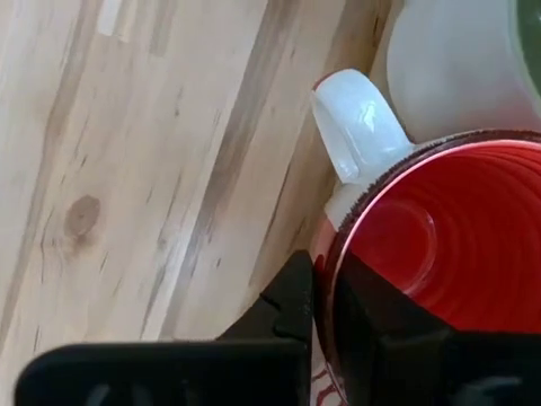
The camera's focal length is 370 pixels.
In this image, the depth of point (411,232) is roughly 146 millimeters.
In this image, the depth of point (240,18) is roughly 219 millimeters.
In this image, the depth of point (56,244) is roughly 227 millimeters.
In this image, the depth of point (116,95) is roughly 219 millimeters.
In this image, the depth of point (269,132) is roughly 229 millimeters.
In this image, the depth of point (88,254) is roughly 229 millimeters.
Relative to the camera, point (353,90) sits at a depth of 104 millimeters.
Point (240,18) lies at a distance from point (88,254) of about 171 millimeters.
